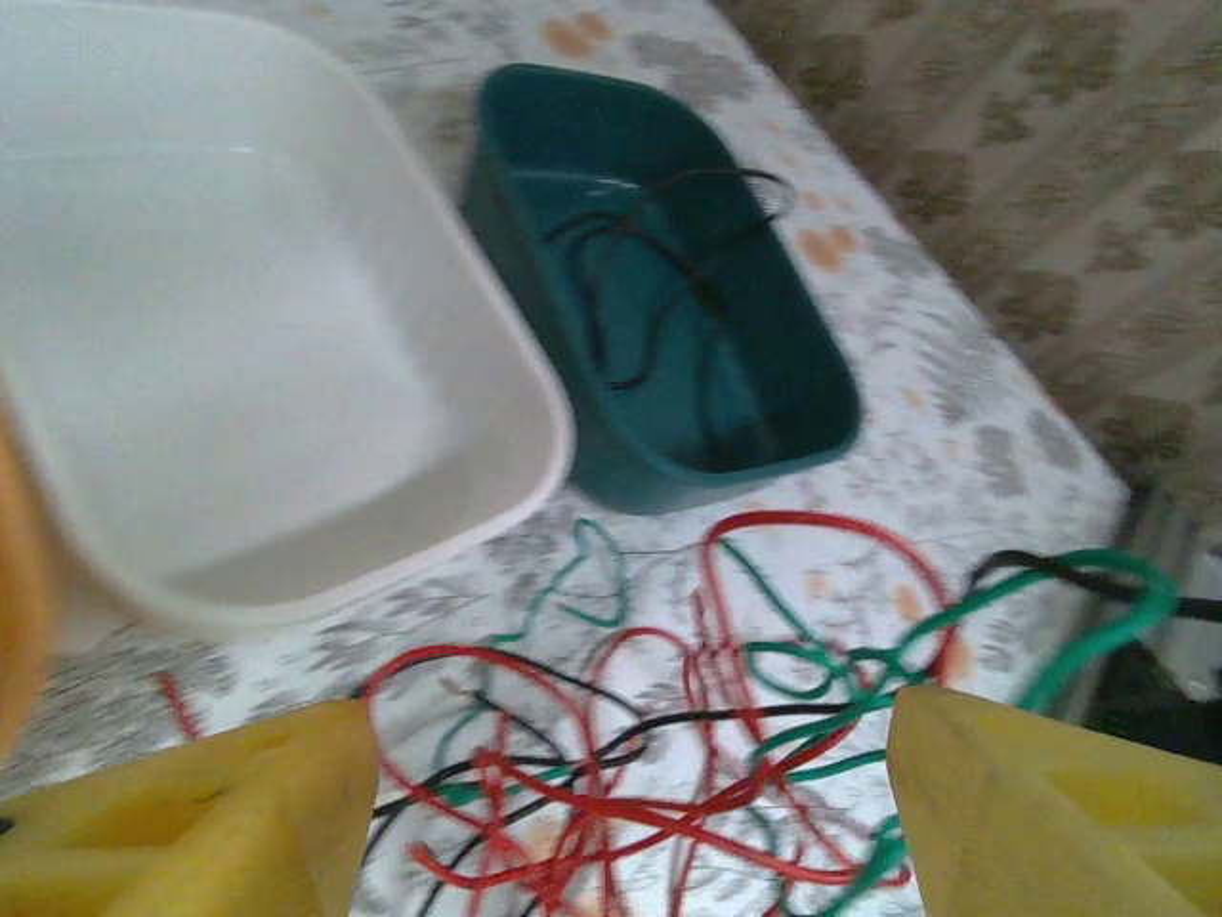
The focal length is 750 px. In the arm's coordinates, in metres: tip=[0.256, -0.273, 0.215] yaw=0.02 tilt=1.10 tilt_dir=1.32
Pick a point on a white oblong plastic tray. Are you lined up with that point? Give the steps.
White oblong plastic tray: pixel (287, 396)
Spot straight below the gripper: (352, 866)
Offset right in the picture ≈ -0.059 m
Offset up in the picture ≈ 0.166 m
Picture right, in the arm's axes = (cos(yaw), sin(yaw)) = (cos(0.02), sin(0.02)) = (1.000, 0.020)
Picture up, in the arm's axes = (-sin(yaw), cos(yaw)) = (-0.020, 1.000)
Move = offset right × picture right + offset up × picture up = -0.059 × (1.000, 0.020) + 0.166 × (-0.020, 1.000) = (-0.062, 0.165) m
Target = tip + move = (0.256, -0.273) + (-0.062, 0.165) = (0.194, -0.108) m
Length of the move = √((-0.062)² + 0.165²) = 0.176 m
Lined up (within 0.02 m)? 0.176 ≥ 0.02, so no
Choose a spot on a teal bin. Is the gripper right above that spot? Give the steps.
Teal bin: pixel (745, 402)
Spot straight below the gripper: (352, 866)
Offset right in the picture ≈ 0.175 m
Offset up in the picture ≈ 0.243 m
Picture right, in the arm's axes = (cos(yaw), sin(yaw)) = (cos(0.02), sin(0.02)) = (1.000, 0.020)
Picture up, in the arm's axes = (-sin(yaw), cos(yaw)) = (-0.020, 1.000)
Move = offset right × picture right + offset up × picture up = 0.175 × (1.000, 0.020) + 0.243 × (-0.020, 1.000) = (0.170, 0.246) m
Target = tip + move = (0.256, -0.273) + (0.170, 0.246) = (0.426, -0.027) m
Length of the move = √(0.170² + 0.246²) = 0.299 m
Lined up (within 0.02 m)? 0.299 ≥ 0.02, so no
